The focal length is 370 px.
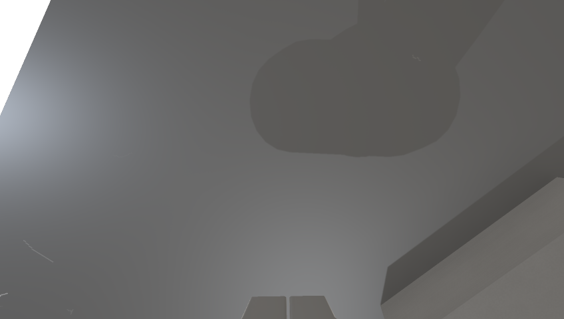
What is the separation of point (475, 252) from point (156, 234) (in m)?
0.201

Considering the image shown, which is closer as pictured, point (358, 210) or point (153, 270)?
point (358, 210)

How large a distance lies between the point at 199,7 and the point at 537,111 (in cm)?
22.0

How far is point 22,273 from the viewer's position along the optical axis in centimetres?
27.0

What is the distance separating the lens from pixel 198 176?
0.249 meters

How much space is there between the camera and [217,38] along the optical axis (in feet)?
0.799

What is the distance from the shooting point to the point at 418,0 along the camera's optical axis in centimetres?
22.6

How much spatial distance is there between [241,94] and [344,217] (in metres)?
0.105

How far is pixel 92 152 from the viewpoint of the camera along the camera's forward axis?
0.849ft

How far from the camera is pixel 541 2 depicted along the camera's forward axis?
0.712ft

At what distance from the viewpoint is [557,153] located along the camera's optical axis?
0.219 meters

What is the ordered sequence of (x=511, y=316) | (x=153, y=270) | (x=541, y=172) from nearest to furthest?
(x=511, y=316) < (x=541, y=172) < (x=153, y=270)

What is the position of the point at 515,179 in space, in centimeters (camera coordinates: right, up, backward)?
(14.1, -1.2, -22.3)

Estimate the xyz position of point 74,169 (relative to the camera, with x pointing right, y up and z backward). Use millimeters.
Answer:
(-147, -7, -261)

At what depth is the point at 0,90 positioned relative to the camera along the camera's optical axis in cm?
122.2

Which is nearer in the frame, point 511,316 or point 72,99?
point 511,316

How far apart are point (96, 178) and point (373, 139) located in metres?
0.191
